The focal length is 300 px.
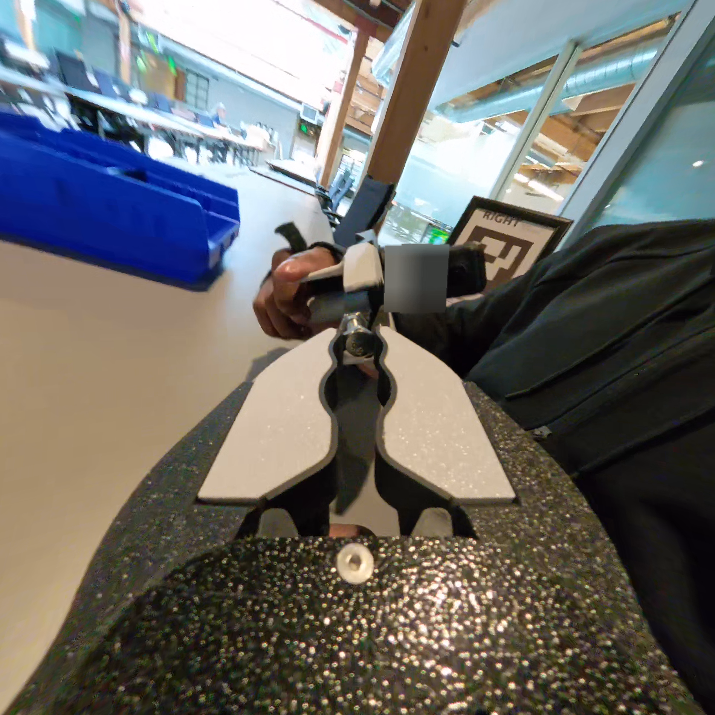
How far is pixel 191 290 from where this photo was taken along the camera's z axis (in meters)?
0.385

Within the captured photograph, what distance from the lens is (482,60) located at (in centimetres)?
352.5

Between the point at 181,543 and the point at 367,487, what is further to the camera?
the point at 367,487

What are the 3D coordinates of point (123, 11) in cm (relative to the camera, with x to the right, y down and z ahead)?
(-352.3, -521.4, 461.0)

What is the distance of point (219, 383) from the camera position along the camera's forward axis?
26.4 cm

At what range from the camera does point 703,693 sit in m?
0.148

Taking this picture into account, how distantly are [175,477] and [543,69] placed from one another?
12.836 ft

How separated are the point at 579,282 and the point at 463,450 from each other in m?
0.351

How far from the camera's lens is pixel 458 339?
45.1 centimetres

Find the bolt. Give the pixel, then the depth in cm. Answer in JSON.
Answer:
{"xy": [357, 338], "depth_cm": 13.0}

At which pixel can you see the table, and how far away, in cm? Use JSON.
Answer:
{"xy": [114, 368], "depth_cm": 23.7}

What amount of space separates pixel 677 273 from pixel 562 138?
14.773ft

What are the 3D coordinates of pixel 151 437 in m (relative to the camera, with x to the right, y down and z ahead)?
(-0.136, 0.053, 0.200)

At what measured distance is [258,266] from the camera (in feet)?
1.811

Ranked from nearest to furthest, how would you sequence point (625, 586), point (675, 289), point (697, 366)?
point (625, 586), point (697, 366), point (675, 289)

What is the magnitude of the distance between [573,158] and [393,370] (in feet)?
14.893

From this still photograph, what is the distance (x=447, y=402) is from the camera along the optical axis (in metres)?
0.089

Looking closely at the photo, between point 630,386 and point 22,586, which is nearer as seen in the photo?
point 22,586

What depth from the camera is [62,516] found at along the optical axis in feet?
0.489
